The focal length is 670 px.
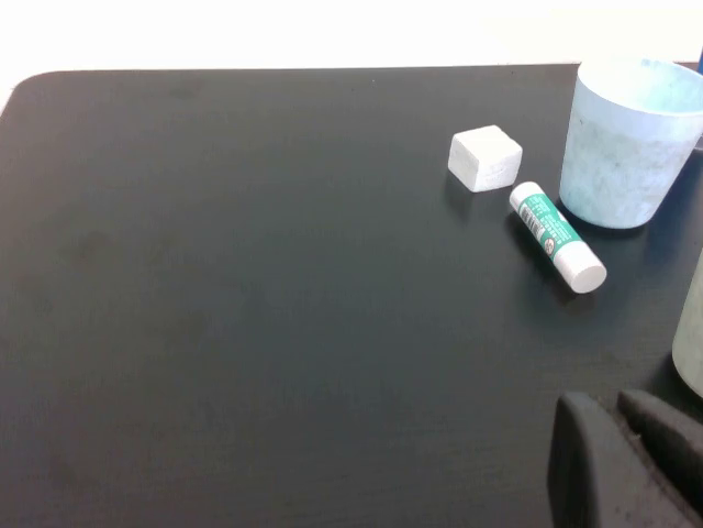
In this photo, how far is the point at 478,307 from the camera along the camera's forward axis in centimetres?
35.6

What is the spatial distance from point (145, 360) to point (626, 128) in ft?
0.916

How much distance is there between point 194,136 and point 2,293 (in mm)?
186

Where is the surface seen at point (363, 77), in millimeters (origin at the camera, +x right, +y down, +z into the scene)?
(8, -167, 581)

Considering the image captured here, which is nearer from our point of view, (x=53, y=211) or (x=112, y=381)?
(x=112, y=381)

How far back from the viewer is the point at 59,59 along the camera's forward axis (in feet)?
1.846

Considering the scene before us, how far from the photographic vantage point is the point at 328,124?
1.671 ft

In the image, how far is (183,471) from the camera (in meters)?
0.271

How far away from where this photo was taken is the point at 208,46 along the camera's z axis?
57.7 cm

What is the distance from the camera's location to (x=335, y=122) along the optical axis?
0.513m

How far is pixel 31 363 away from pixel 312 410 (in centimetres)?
13.2

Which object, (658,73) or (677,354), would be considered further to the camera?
(658,73)

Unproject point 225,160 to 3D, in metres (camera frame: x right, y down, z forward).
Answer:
(-0.088, -0.076, 0.461)

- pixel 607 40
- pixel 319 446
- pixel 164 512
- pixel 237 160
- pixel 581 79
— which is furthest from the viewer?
pixel 607 40

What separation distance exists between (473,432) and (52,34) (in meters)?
0.472

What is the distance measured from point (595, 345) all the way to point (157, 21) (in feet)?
1.420

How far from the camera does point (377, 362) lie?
1.055ft

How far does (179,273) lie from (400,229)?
133 millimetres

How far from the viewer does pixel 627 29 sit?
2.089 feet

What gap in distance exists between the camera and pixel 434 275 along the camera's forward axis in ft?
1.227

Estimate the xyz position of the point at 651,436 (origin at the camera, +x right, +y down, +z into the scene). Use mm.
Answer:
(44, 24, 99)

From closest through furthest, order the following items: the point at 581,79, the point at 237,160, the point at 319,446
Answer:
the point at 319,446 → the point at 581,79 → the point at 237,160

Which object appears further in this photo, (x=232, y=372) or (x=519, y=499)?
(x=232, y=372)
